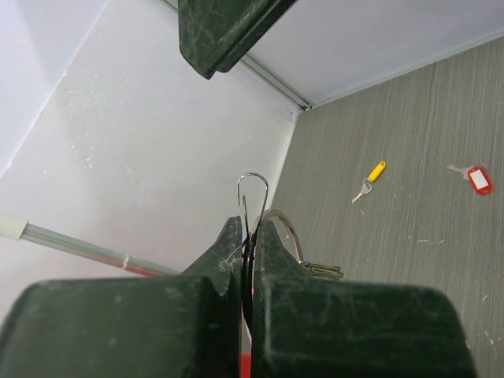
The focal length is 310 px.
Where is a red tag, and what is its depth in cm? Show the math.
Position in the image: (478, 177)
Edges: (473, 168), (487, 193)
Apparent size = sqrt((487 - 473)**2 + (193 - 168)**2) = 29 px
Physical size ~ 4.5 cm
Distance = focal length * physical size / apparent size = 310 * 4.5 / 29 = 48.1 cm
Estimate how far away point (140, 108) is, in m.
0.706
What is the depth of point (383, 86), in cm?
70.9
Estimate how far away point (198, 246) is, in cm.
76.8
